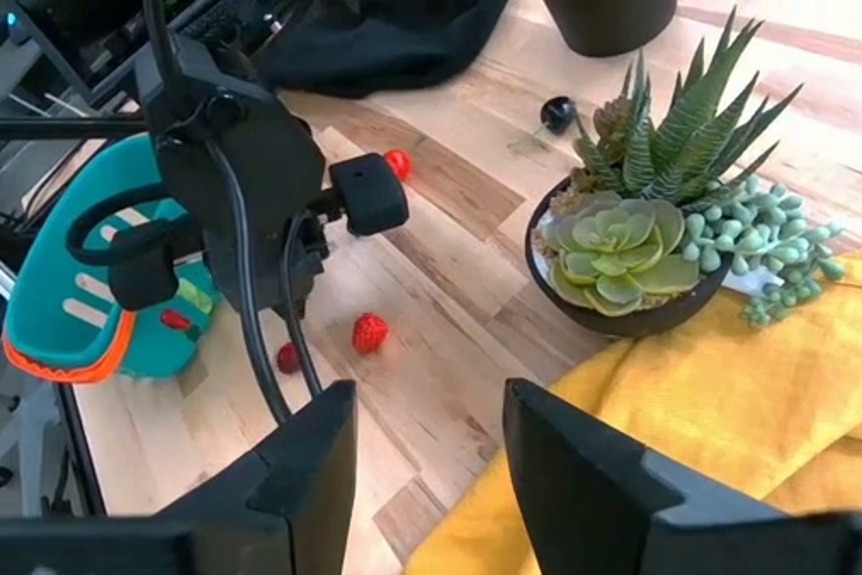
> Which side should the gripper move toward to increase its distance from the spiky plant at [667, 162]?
left
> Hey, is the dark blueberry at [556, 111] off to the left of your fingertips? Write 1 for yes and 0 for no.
0
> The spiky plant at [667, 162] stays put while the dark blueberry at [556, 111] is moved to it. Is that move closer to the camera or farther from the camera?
closer
